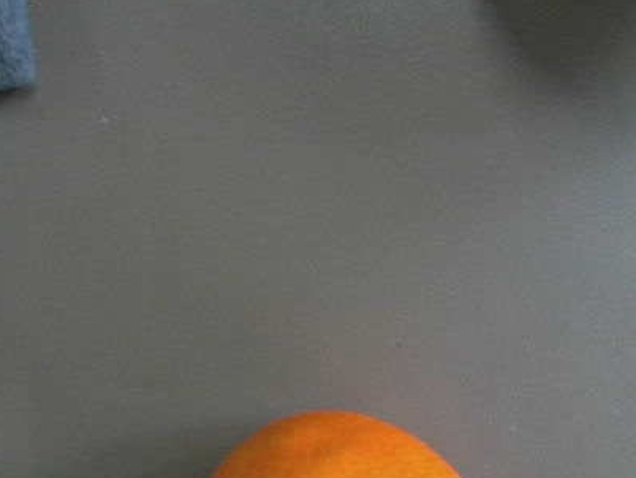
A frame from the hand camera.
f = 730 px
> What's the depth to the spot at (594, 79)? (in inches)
I'd say 7.8 inches.
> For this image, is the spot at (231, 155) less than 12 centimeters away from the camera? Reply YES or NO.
NO
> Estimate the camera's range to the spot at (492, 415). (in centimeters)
The spot at (492, 415) sits about 19.6 centimeters away.
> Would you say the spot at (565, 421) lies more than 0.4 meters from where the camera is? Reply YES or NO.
NO
